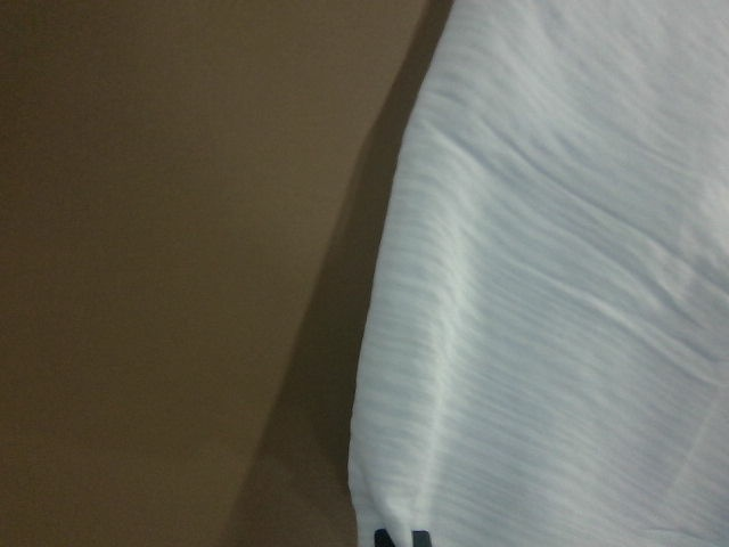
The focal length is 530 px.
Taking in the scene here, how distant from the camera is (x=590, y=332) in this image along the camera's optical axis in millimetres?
193

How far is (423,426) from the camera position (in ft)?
0.55

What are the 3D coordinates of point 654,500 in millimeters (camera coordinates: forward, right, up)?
(202, 111, -86)

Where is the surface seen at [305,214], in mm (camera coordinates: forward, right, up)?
(168, -19, 20)

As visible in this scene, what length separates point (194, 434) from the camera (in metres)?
0.16

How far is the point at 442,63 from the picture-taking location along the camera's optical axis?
176 millimetres

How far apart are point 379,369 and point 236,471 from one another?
0.06 m

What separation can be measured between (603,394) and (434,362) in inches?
2.83

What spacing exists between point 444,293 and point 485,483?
7.0cm

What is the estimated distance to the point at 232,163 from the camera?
0.16m

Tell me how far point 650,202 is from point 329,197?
12.0cm

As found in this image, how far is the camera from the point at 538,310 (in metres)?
0.19

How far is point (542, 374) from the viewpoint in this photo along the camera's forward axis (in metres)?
0.19

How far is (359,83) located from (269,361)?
0.09m

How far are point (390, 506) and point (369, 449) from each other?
0.02 m

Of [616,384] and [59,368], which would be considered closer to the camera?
[59,368]

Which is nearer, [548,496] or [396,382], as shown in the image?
[396,382]

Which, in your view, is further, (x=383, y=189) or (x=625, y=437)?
(x=625, y=437)

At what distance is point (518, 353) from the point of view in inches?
7.33

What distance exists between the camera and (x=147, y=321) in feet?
0.52

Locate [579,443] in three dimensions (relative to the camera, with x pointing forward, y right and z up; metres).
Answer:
(0.193, 0.078, -0.061)
